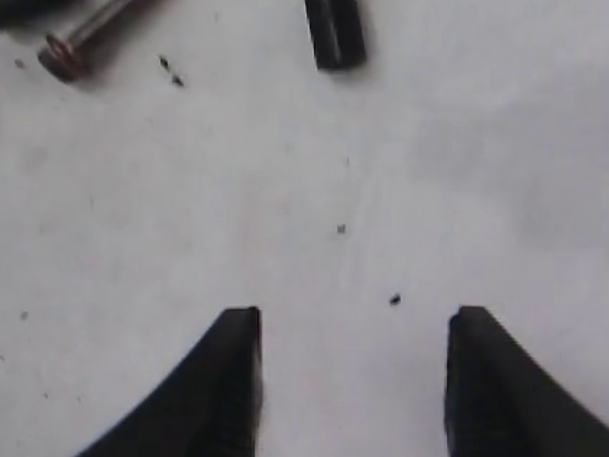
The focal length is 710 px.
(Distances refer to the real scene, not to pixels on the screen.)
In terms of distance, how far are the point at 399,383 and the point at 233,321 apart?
14.9cm

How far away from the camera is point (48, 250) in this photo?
0.874ft

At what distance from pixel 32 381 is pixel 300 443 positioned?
9.8 cm

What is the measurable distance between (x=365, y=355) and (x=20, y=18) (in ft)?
0.56

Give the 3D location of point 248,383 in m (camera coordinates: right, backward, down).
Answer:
(-0.008, -0.110, 0.023)

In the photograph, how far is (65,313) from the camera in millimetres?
267

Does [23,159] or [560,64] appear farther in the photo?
[23,159]

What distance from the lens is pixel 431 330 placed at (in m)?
0.25

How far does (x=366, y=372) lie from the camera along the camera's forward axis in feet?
0.83

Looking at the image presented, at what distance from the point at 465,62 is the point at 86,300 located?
0.16 m

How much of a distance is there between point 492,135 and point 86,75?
0.15m

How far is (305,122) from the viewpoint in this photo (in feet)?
0.82

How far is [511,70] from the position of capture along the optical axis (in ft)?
0.79

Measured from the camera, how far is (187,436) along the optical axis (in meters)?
0.08

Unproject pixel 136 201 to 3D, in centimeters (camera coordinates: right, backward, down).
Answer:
(-6.0, -26.1, -1.0)

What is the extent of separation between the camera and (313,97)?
0.823ft

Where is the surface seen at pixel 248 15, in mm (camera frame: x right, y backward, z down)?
(-21, -253, -77)

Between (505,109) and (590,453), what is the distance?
0.18 metres

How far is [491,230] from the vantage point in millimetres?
244
